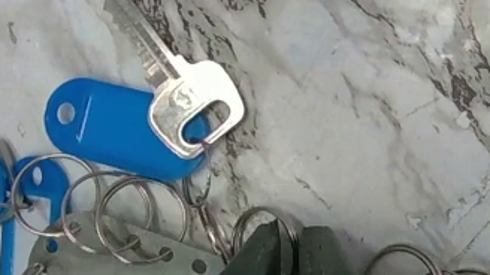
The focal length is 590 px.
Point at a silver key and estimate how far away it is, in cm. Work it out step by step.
Location: (187, 85)
Edges: (106, 1), (219, 136)
Apparent size = √((219 − 106)² + (136 − 1)²) = 176 px
Physical size ≈ 5.0 cm
Distance = focal length × physical size / apparent size = 590 × 5.0 / 176 = 16.8 cm
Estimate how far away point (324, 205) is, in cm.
15.2
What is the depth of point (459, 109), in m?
0.14
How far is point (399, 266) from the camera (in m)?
0.15
